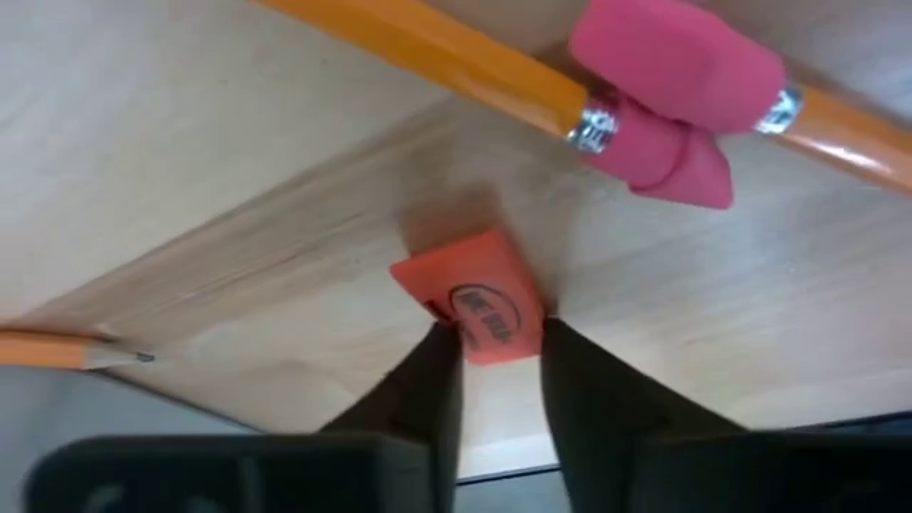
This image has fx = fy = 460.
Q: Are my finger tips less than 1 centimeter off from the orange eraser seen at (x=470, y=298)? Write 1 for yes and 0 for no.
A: 0
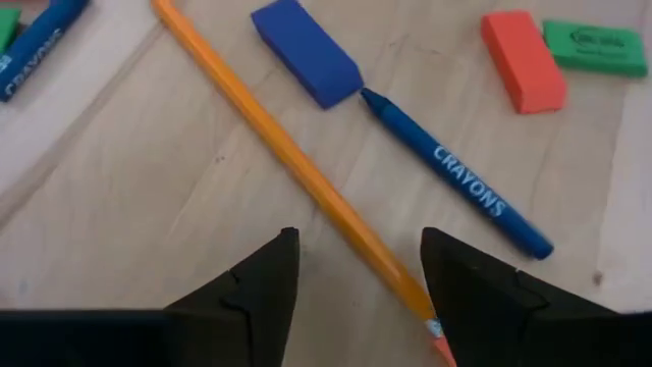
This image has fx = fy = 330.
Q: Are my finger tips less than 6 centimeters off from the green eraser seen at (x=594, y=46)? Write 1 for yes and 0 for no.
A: 0
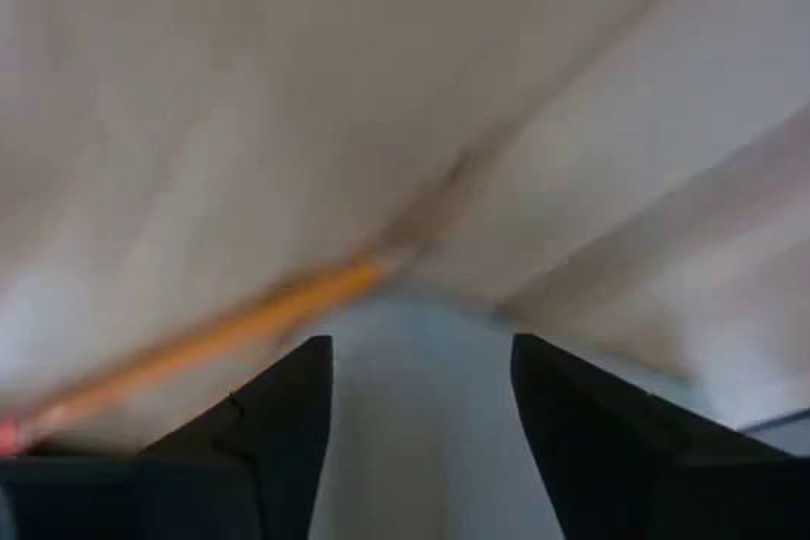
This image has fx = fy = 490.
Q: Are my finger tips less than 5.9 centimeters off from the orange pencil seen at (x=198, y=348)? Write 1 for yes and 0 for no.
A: 0
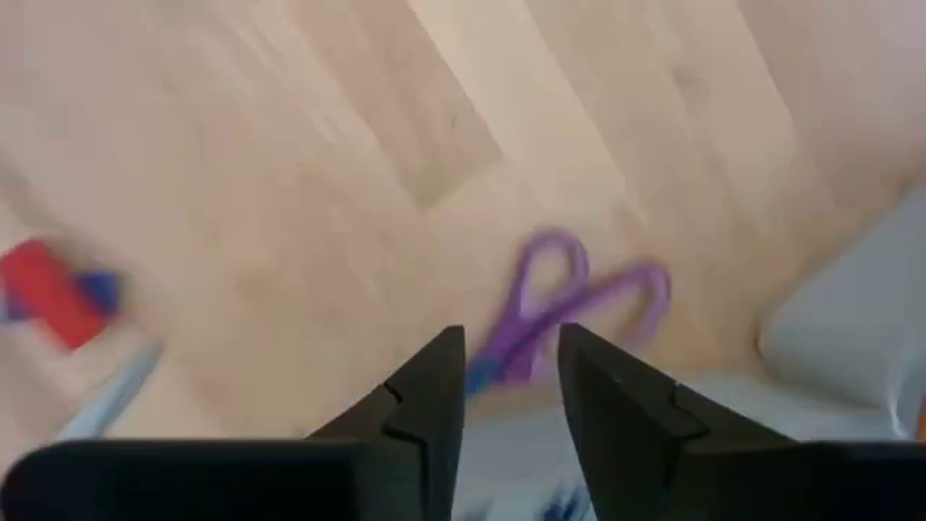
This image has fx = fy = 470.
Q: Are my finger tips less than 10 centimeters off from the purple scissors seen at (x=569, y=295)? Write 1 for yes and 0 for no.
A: 0
